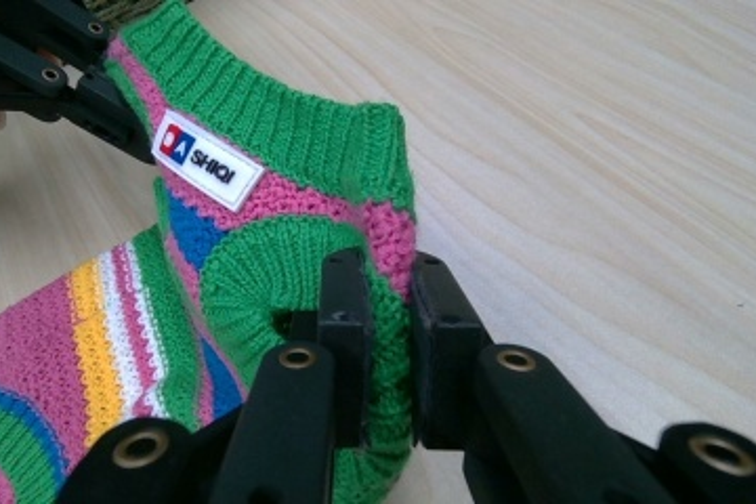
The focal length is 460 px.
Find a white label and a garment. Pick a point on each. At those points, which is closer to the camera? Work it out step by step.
White label: at (194, 152), depth ≈ 14.8 cm
Garment: at (137, 341), depth ≈ 18.2 cm
Comparison: 14.8 < 18.2
Closer: white label
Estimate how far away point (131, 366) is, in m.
0.177
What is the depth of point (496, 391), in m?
0.063
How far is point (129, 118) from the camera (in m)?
0.165
